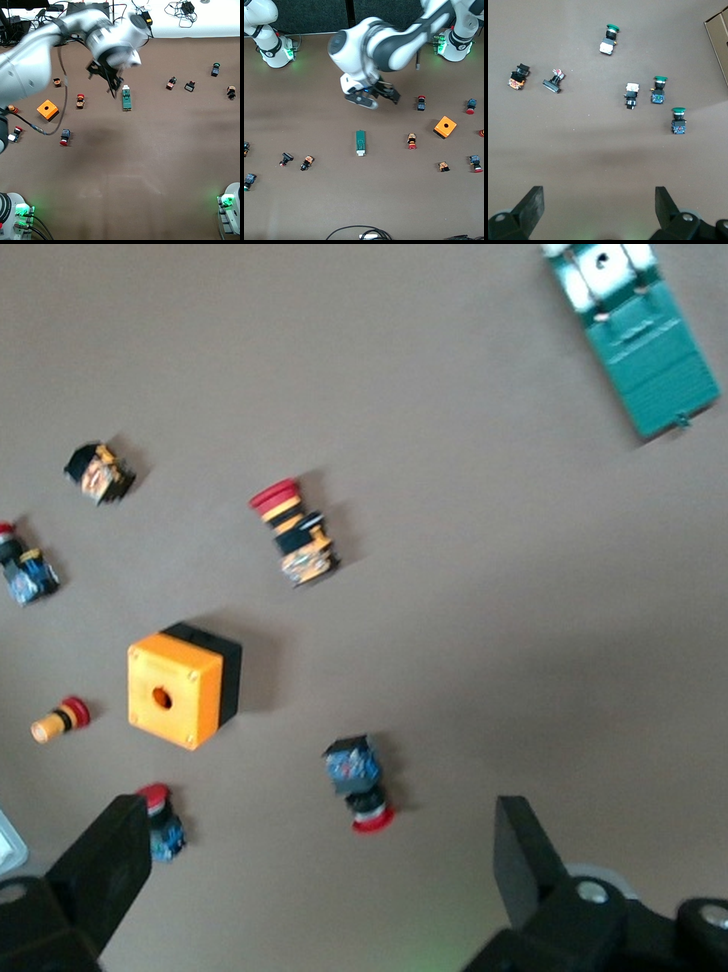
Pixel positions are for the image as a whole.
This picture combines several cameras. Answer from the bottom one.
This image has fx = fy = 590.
**Tell me how wide the orange cube seen at (181, 687) is. (in centimeters) Tell me briefly.**
I'd estimate 9.2 centimetres.

**If I'm looking through this camera, how far away is the orange cube seen at (181, 687), in centimeters? Tell me briefly.**
About 47.5 centimetres from the camera.

